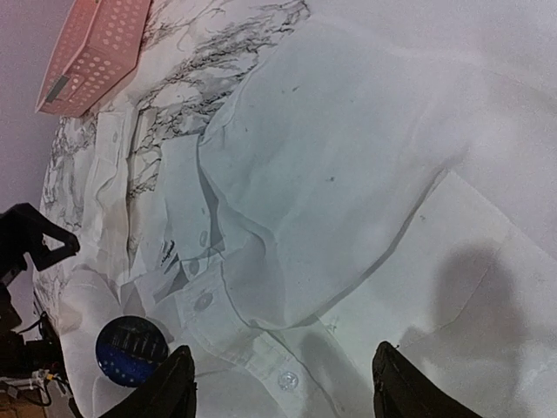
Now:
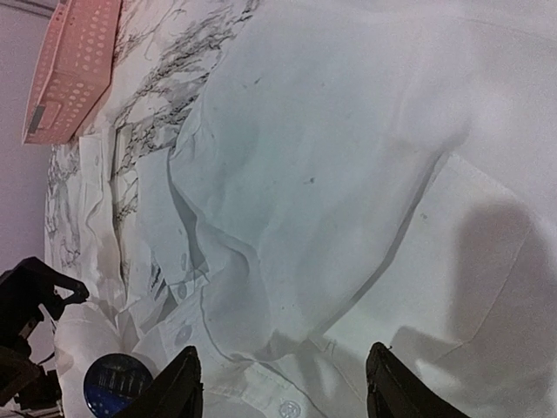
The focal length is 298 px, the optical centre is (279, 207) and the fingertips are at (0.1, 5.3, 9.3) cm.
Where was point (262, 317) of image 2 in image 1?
[278, 290]
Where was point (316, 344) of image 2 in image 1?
[320, 319]
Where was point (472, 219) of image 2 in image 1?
[460, 225]
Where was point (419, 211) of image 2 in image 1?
[419, 213]
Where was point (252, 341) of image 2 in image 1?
[269, 310]
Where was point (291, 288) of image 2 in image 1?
[305, 268]
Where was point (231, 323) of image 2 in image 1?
[251, 293]
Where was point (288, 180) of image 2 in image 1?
[311, 177]
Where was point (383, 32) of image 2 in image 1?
[408, 65]
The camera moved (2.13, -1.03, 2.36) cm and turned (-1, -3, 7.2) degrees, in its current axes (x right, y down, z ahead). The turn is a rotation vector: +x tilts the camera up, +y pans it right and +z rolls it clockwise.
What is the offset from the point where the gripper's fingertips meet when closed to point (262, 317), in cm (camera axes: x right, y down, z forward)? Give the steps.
Same point in image 1: (278, 290)
Lens distortion: small
Corrected for the turn = (278, 290) rotated by (1, 3, -7.2) degrees = (304, 283)
Disparity in x = 304 - 262 = 42 px
Pixels from centre = 304 - 279 = 25 px
Depth = (focal length * move right - pixels from centre * move ahead) / disparity = (298 * 2.13 - 25 * 2.36) / 42 = (634.74 - 59) / 42 = 575.74 / 42 = 13.7 cm
Right of the camera: about -0.8 cm
Down from the camera: about 5.3 cm
Offset = (right, down, depth) - fingertips = (-0.8, 5.3, 13.7) - (0.1, 5.3, 9.3) = (-0.9, 0.0, 4.4) cm
Would closing now pinch that exact spot? no
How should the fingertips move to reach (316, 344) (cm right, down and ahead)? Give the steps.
Same point in image 1: (320, 319)
Lens distortion: too large to triangulate
Depth by eye: about 13.3 cm
Right of the camera: about 1.8 cm
Down from the camera: about 6.6 cm
Offset = (right, down, depth) - fingertips = (1.8, 6.6, 13.3) - (0.1, 5.3, 9.3) = (1.7, 1.3, 4.0) cm
Would closing now pinch that exact spot? no
